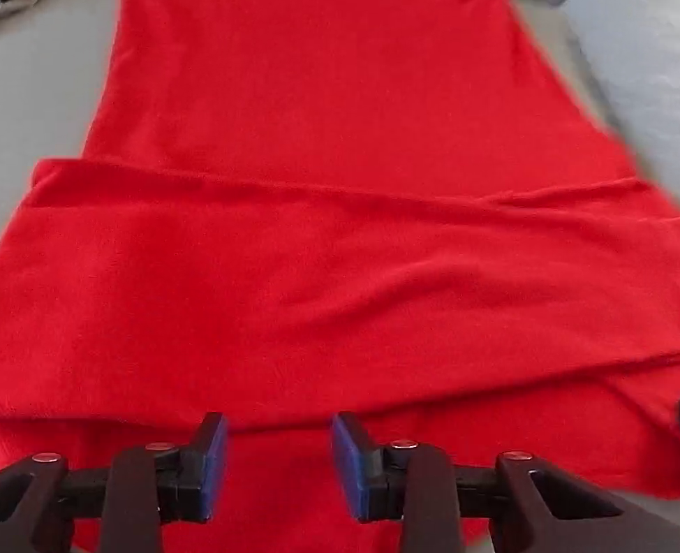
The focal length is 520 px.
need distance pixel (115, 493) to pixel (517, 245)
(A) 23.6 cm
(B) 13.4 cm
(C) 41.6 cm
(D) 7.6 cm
A
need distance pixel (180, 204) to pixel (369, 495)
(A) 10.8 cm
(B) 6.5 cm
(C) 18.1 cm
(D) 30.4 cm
C
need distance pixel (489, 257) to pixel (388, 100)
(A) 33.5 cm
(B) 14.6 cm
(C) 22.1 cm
B
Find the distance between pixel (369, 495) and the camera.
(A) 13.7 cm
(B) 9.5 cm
B
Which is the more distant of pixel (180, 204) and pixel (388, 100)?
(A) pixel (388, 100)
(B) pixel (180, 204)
A
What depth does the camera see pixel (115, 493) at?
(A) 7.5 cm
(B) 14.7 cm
A
